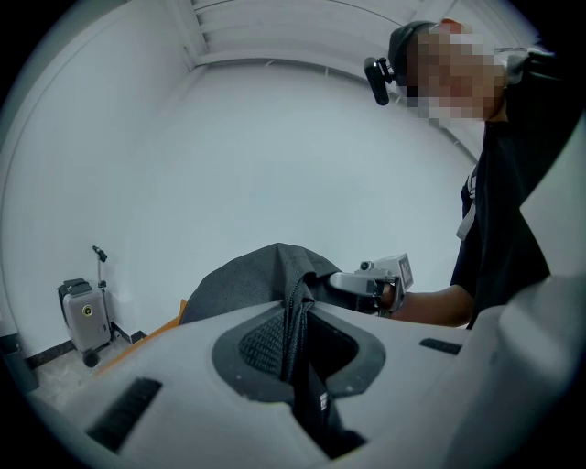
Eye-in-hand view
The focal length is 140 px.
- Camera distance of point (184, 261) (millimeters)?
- 684 mm
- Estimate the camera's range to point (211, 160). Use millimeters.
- 742 mm
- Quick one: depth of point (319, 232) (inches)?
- 29.8 in
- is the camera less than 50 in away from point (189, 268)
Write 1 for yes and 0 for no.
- 1
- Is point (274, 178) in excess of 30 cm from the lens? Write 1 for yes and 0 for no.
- 1
